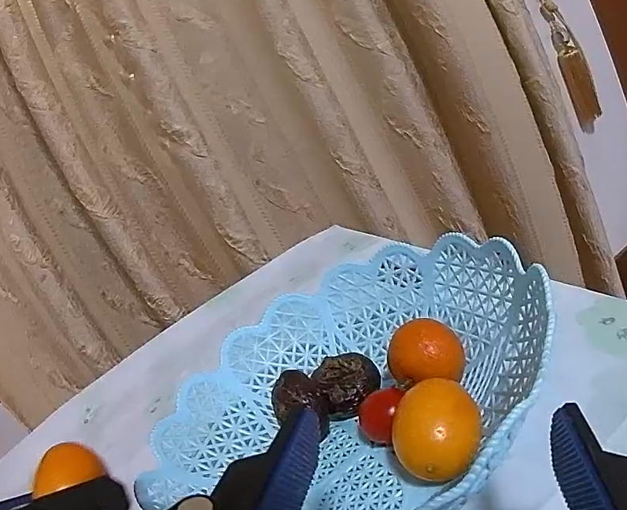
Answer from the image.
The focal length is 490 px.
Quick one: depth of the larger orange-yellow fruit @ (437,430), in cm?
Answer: 16.9cm
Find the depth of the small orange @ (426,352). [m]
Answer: 0.223m
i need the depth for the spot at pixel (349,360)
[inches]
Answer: 10.2in
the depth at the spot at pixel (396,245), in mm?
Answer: 285mm
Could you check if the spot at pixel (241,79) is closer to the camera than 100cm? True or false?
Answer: true
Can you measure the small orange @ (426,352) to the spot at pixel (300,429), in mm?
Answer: 129mm
